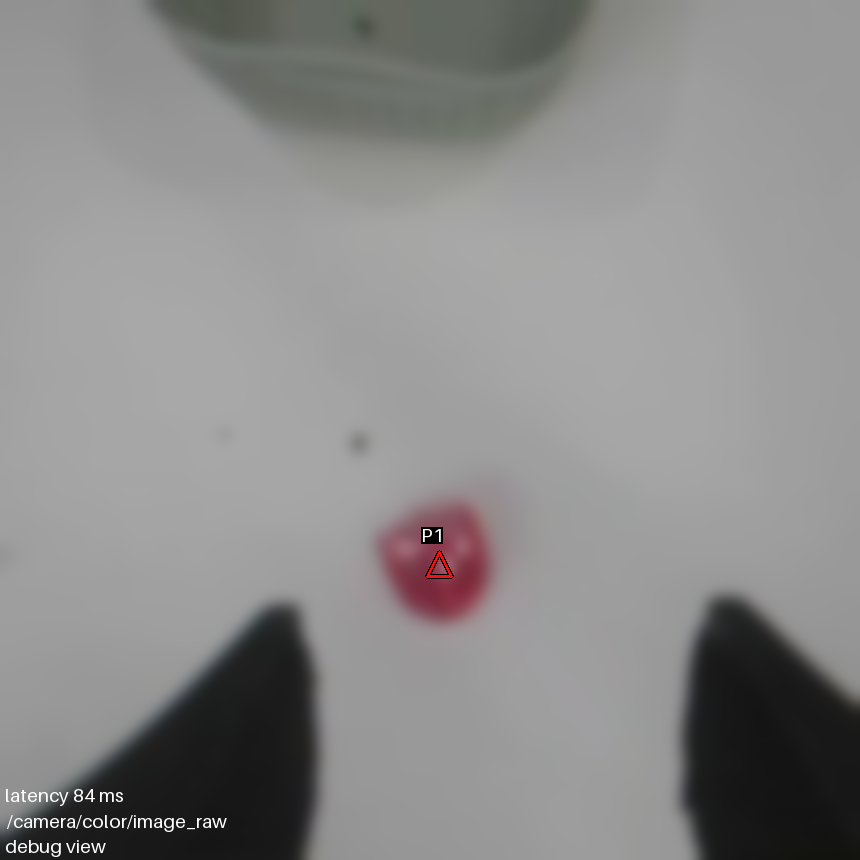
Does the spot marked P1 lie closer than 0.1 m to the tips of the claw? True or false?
False.

